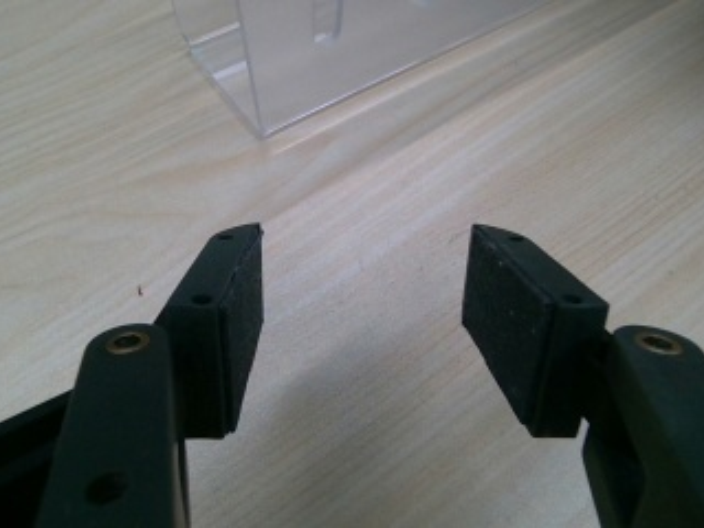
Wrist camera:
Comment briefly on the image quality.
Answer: Slightly soft and grainy, with muted lighting.
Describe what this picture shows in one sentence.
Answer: Two black gripper jaws are held open over a light wood-grain surface, with part of a clear plastic object at the top of the view.
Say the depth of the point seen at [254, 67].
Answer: Roughly 14.4 centimetres.
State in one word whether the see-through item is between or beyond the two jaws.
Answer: Beyond
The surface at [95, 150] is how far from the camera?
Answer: Roughly 16.9 centimetres.
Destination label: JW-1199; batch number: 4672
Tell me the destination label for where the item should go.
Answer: The destination label is JW-1199.
